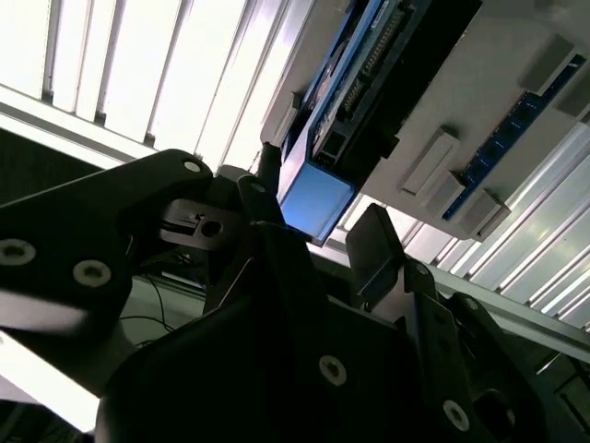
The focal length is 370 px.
- What's the camera depth reading for the spot at pixel (277,275)? Answer in a sentence.
- Measured from the camera, the spot at pixel (277,275) is 7.9 centimeters away.
- Depth estimate for the spot at pixel (25,70), please. Answer in a sentence.
- The spot at pixel (25,70) sits 26.6 centimeters from the camera.
- What's the distance to the spot at pixel (189,275) from the camera position? Answer in a sentence.
- From the look of it, the spot at pixel (189,275) is 126.3 centimeters from the camera.
- So how far away from us is the spot at pixel (399,180) in this picture? Answer in a sentence.
- The spot at pixel (399,180) appears at a camera distance of 29.4 centimeters.
- At what distance from the camera does the spot at pixel (450,257) appear? Answer in a sentence.
- The z-distance from the camera to the spot at pixel (450,257) is 34.3 centimeters.
